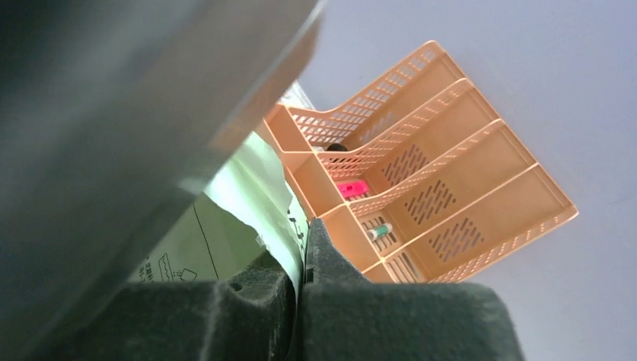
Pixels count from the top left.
How far back from the lens is the spot at x=382, y=85? I need it in cm.
Approx. 55.8 cm.
How long would a straight line from the spot at x=590, y=110 to the spot at x=382, y=85 be? I need it in cm.
Approx. 30.8 cm.
For the spot at x=284, y=252 and the spot at x=361, y=250, whose distance to the camera is larger?
The spot at x=361, y=250.
What's the range from the camera to the spot at x=469, y=65? I need it in cm.
Approx. 57.4 cm.
What's farther from the viewpoint: the spot at x=469, y=202 or the spot at x=285, y=145?
The spot at x=469, y=202.
Q: distance between the spot at x=469, y=202 and the spot at x=285, y=145? I need it in cm.
Approx. 33.4 cm.
From the viewpoint of this shot, is the spot at x=590, y=110 under 100 cm away?
Yep.
Quick check: how far is the spot at x=284, y=252 from the spot at x=469, y=65? I need it in cm.
Approx. 59.4 cm.
